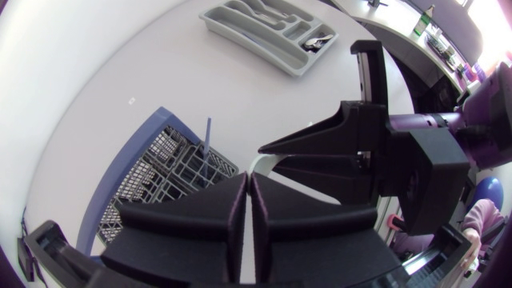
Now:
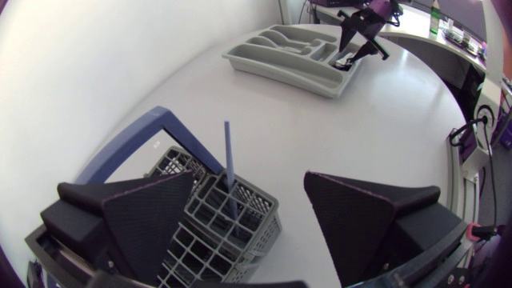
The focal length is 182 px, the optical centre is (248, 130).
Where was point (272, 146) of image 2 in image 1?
[235, 112]
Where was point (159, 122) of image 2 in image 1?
[166, 123]
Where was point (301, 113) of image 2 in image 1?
[264, 85]
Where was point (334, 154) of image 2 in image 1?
[285, 127]
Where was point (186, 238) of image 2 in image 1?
[174, 193]
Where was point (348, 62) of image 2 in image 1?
[317, 44]
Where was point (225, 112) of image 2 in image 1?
[196, 74]
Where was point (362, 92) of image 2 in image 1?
[322, 75]
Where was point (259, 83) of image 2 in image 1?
[230, 49]
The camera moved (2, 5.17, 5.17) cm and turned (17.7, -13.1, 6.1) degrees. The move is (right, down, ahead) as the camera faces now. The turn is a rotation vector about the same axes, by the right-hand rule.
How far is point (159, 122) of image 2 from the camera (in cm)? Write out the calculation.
In image 1: (166, 123)
Lens distortion: too large to triangulate
Estimated depth ≈ 10.3 cm
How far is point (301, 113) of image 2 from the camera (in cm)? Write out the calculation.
In image 1: (264, 85)
Lens distortion: small
With the camera's turn undone = (264, 85) rotated by (-17.7, 13.1, -6.1) degrees = (305, 138)
Shift in y = 138 - 113 = 25 px
Pixels from centre = 138 - 130 = 8 px
Depth = (focal length × move down - pixels from centre × move ahead) / shift = (182 × 5.17 - 8 × 5.17) / 25 = (940.94 - 41.36) / 25 = 899.58 / 25 = 36.0 cm
